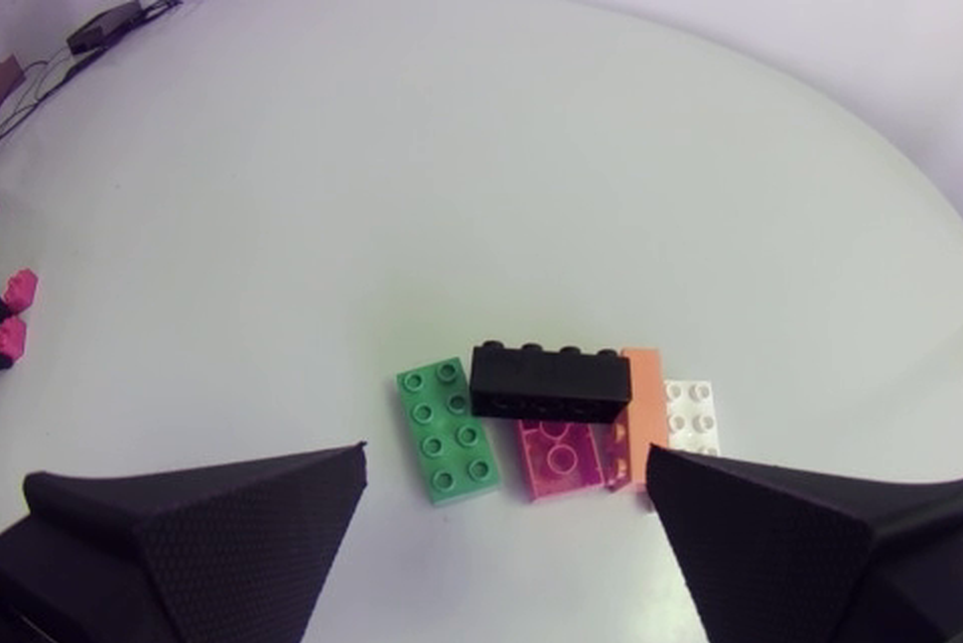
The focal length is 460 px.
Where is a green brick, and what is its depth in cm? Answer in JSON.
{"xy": [446, 428], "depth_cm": 20.0}
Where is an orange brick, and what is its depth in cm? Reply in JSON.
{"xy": [645, 406], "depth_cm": 19.8}
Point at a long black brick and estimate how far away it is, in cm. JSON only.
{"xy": [551, 377], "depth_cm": 17.4}
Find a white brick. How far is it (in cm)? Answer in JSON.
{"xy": [696, 412], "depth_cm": 21.1}
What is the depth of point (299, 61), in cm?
38.2
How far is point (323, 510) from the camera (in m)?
0.086
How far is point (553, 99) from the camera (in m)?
0.352
